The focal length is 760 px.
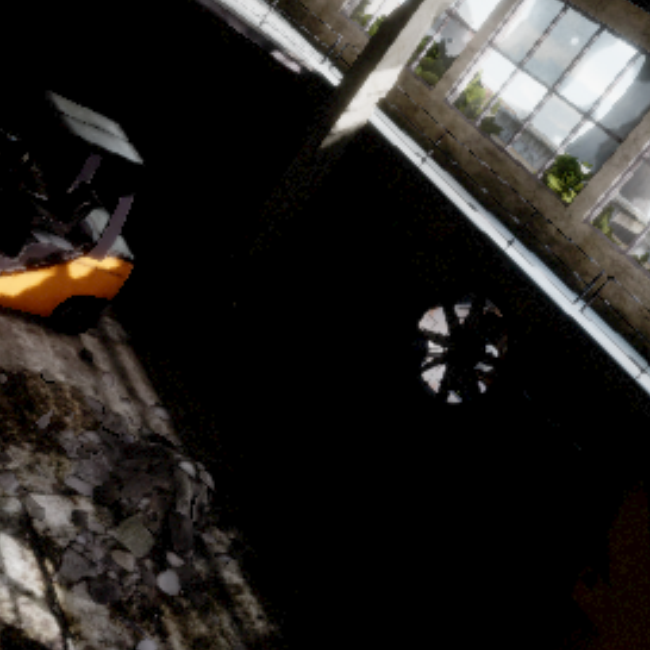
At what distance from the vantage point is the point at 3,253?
354 inches

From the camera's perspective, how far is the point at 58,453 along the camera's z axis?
804 cm

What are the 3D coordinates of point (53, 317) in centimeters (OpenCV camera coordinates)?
(-317, -4, 968)

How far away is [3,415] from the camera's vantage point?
8.04 meters

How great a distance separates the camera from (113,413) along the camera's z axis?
9.00 meters

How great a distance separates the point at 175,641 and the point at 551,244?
27.6 feet

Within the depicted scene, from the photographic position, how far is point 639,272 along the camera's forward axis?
434 inches

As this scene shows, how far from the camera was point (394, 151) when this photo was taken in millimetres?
11719

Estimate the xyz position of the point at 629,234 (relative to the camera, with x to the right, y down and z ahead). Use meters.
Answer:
(25.50, -7.41, 61.07)

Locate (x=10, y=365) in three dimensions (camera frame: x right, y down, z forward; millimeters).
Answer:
(-3317, 480, 8764)

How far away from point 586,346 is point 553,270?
11.4 ft

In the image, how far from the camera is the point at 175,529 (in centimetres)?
780

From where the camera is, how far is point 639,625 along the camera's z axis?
1609 millimetres

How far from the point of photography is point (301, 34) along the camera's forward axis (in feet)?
58.5

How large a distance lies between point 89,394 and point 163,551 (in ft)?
7.71
